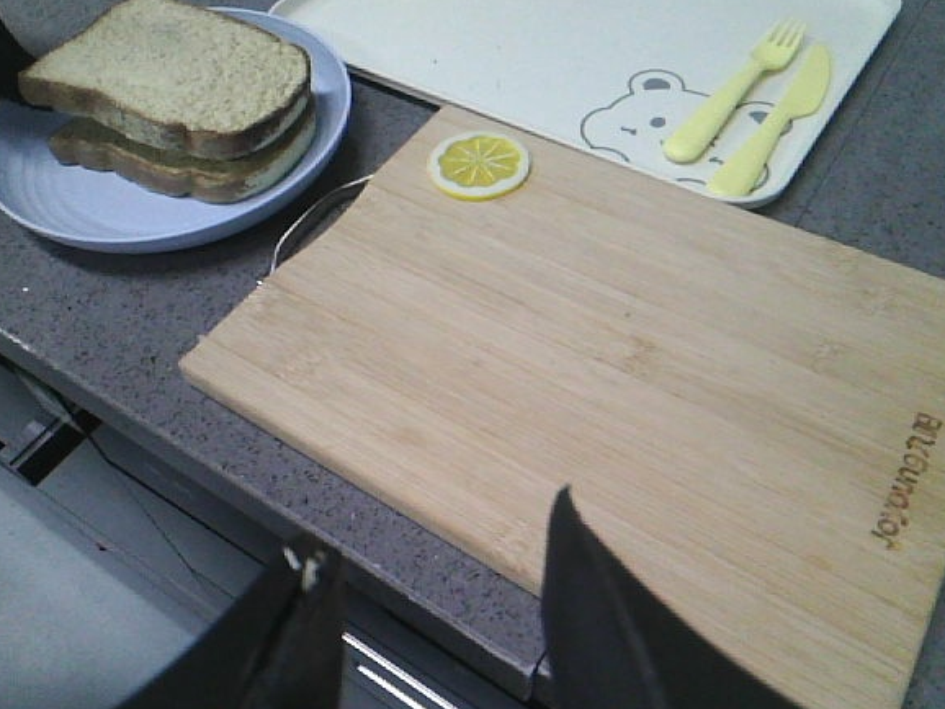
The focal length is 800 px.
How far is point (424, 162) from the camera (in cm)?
47.1
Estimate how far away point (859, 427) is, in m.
0.347
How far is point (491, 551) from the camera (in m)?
0.327
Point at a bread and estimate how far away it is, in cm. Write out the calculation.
Pixel: (182, 75)
Edges: (67, 42), (299, 115)
Apparent size = √((299 − 67)² + (115 − 42)²) = 243 px
Physical size ≈ 14.4 cm
Depth = focal length × physical size ÷ apparent size = 800 × 14.4 ÷ 243 = 47.4 cm
